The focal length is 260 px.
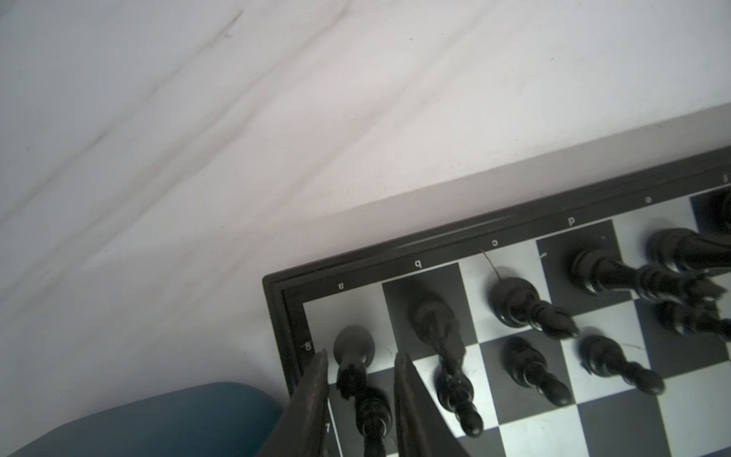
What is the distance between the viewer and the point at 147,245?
5.34 inches

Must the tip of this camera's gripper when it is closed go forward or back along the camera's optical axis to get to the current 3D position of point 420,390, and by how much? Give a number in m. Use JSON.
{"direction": "back", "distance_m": 0.021}

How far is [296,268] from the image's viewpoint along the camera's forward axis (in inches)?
4.51

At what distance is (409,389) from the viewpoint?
74 millimetres

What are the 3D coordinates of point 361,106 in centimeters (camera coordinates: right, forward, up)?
(0.0, 13.5, 5.7)

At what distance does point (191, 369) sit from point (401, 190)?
142 millimetres

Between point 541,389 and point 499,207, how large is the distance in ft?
0.251

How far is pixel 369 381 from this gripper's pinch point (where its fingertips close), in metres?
0.026

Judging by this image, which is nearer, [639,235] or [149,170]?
[639,235]

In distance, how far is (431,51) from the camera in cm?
13.5

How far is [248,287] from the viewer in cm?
13.5

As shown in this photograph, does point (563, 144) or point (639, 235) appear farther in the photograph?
point (563, 144)

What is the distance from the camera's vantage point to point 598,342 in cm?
11.0

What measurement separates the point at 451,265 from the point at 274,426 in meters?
0.101

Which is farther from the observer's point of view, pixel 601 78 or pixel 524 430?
pixel 601 78

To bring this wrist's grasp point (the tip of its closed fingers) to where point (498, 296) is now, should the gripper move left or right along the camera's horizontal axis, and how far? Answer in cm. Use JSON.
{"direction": "right", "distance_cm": 5.8}

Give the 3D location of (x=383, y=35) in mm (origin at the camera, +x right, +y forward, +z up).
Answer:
(12, 136, 92)

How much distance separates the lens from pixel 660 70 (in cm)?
13.5

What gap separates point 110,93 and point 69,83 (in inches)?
0.89

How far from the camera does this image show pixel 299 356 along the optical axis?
115 mm

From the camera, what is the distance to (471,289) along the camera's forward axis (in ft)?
0.376

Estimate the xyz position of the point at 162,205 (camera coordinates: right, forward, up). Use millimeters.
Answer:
(-106, 136, 8)

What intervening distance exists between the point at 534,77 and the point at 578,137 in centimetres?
3.8

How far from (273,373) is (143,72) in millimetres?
164

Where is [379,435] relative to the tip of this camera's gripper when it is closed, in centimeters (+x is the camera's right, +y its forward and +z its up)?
(0.8, 1.0, -3.0)
